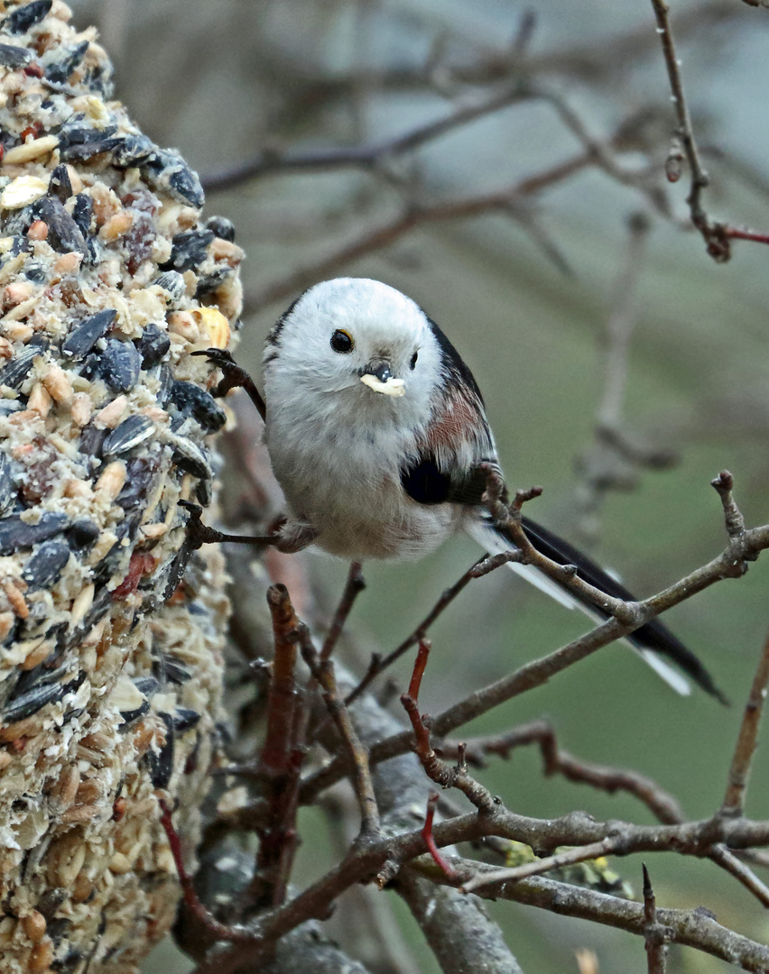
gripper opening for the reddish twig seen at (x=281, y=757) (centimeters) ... 0.8
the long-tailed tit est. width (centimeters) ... 5.5
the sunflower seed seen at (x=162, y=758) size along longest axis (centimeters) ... 1.4
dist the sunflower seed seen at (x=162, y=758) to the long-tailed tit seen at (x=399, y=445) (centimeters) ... 8.7
